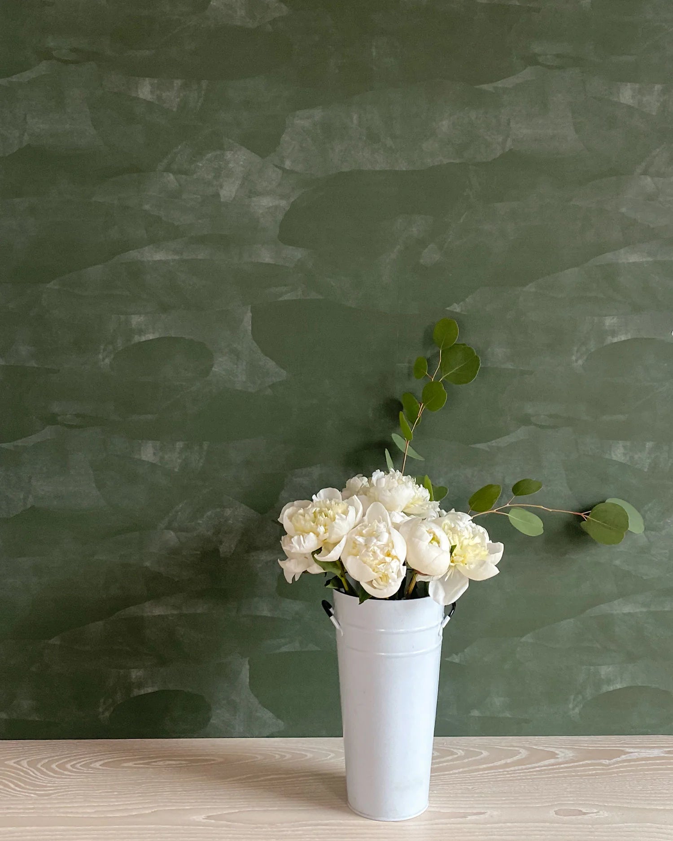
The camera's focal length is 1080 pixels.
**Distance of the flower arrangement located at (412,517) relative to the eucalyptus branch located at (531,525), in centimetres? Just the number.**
18.6

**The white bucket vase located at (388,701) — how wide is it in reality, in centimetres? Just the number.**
11.3

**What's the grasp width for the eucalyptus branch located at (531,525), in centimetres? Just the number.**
6.9

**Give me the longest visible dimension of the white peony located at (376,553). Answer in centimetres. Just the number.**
10.9

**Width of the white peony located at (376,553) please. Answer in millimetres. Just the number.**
74

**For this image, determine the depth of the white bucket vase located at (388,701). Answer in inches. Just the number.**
50.6

